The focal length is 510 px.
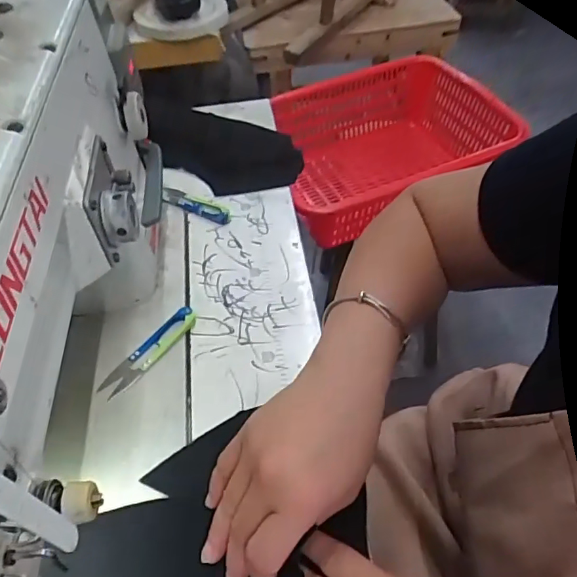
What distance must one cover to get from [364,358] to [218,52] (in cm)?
54.9

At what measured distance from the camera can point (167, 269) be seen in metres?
0.51

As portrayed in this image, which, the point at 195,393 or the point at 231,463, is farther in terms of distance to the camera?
the point at 195,393

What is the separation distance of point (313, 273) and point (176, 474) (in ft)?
3.48

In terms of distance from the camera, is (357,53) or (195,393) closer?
(195,393)

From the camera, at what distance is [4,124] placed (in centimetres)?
26.6

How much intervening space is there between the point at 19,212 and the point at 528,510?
1.058ft

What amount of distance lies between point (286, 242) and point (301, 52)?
82.0 cm

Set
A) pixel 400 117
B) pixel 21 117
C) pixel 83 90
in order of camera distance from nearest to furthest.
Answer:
pixel 21 117
pixel 83 90
pixel 400 117

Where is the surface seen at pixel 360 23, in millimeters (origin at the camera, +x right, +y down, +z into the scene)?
(176, -641, 1230)

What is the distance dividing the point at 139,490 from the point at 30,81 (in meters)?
0.28

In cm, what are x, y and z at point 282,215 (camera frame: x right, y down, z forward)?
(-0.7, -7.8, 54.1)

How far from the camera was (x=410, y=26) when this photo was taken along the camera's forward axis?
1.25 metres

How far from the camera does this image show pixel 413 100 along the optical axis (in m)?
1.00

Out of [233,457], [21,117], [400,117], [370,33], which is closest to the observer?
[21,117]

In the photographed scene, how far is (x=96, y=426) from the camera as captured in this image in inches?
15.77

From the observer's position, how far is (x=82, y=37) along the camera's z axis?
37.8 centimetres

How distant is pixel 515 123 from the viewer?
0.81 metres

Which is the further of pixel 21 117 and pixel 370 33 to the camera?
pixel 370 33

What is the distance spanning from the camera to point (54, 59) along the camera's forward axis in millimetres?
321

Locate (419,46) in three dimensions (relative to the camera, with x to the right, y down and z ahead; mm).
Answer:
(333, -611, 1285)

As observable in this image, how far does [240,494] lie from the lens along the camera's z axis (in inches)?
11.59

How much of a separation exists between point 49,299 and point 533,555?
320mm
